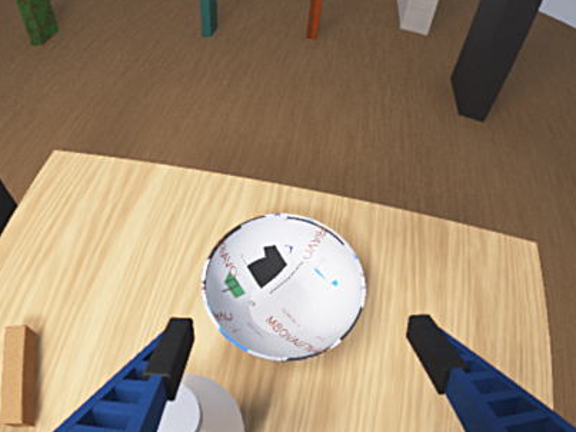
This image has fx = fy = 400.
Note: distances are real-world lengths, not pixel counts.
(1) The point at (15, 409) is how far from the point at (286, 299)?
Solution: 28 cm
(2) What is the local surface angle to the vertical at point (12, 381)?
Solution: 90 deg
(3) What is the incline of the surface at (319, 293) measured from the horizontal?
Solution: 39 deg
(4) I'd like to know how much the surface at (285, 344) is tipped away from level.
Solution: 42 deg
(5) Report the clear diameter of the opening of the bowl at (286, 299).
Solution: 14 cm
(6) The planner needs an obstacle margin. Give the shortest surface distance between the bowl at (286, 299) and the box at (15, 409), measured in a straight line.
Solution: 19 cm
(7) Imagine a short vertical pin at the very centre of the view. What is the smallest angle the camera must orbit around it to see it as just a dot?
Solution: 37 deg
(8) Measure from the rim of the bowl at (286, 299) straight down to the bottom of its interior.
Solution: 5 cm
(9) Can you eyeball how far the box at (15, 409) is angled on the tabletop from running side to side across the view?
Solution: 79 deg
